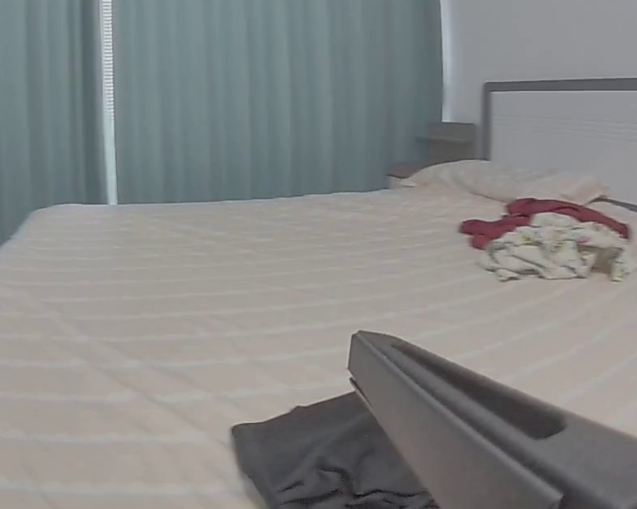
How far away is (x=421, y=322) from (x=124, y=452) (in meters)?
0.537

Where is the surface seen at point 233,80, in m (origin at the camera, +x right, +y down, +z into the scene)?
(-0.347, -0.759, 1.747)

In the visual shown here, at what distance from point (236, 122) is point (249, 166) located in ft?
0.697

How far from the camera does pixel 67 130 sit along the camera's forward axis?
1.487m

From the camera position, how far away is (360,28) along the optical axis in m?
1.959

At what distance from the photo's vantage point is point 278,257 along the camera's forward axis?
106.2cm

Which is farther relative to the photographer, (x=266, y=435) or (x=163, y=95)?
(x=163, y=95)

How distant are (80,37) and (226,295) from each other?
4.381 ft

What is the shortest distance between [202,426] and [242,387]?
0.302 ft

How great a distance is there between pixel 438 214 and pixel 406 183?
52.1 centimetres

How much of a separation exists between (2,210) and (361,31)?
1.922m

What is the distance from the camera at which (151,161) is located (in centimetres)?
169.5

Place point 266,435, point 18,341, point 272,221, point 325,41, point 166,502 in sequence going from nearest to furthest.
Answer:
point 166,502
point 266,435
point 18,341
point 272,221
point 325,41

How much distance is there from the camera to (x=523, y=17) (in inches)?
67.77

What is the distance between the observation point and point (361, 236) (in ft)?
4.160

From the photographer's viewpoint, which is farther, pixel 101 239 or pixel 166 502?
pixel 101 239

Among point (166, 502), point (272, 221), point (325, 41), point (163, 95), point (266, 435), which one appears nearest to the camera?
point (166, 502)

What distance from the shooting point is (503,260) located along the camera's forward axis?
39.97 inches

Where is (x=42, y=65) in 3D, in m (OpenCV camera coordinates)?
(-1.101, -0.751, 1.348)

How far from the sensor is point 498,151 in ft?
6.705

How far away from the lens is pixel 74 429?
17.24 inches

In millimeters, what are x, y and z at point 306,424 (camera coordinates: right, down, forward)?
(-5, 188, 485)

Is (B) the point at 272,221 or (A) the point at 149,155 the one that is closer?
(B) the point at 272,221
